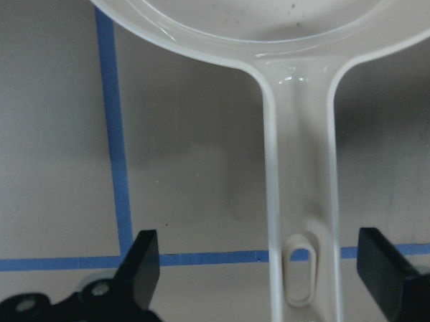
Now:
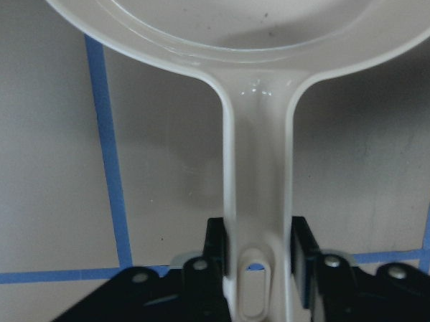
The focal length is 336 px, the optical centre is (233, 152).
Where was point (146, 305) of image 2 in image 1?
on the gripper
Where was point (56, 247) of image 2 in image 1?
[53, 232]
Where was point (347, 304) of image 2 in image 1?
on the gripper
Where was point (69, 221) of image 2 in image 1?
[68, 203]
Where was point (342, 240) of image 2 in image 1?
[357, 230]
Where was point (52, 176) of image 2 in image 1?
[53, 153]
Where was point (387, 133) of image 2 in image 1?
[405, 113]
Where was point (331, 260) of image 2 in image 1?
on the gripper
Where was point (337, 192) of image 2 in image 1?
[353, 177]
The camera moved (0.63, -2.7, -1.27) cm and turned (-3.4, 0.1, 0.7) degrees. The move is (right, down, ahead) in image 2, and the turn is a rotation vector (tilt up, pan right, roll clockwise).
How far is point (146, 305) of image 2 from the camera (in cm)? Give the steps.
Same point in image 1: it moves with the camera, so can't triangulate
Estimated depth ≈ 9.9 cm
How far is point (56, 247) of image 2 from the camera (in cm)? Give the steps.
Same point in image 1: (53, 232)
Lens distortion: small
With the camera's turn undone = (53, 232) rotated by (3.4, -0.1, -0.7) degrees = (55, 213)
Shift in y = 213 − 247 = -34 px
Pixels from centre = 213 − 152 = 61 px
Depth = (focal length × move down − pixels from centre × move ahead) / shift = (336 × (-2.7) − 61 × (-1.27)) / (-34) = (-907.2 − (-77.47)) / (-34) = -829.73 / (-34) = 24.4 cm
